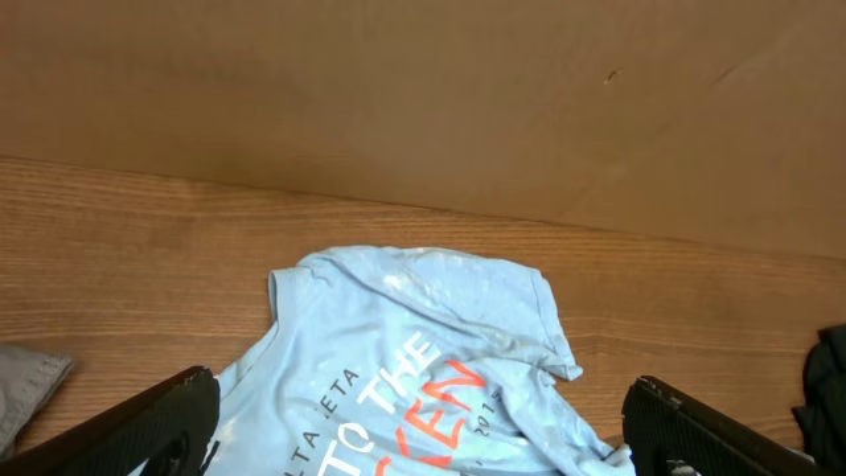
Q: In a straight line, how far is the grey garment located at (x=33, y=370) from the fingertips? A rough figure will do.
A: 32 cm
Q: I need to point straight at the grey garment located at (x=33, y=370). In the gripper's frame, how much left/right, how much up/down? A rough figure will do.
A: left: 26 cm and down: 13 cm
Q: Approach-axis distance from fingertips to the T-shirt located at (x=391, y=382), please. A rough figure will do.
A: 23 cm
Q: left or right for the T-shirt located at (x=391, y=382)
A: left
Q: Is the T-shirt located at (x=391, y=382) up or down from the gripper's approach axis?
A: down
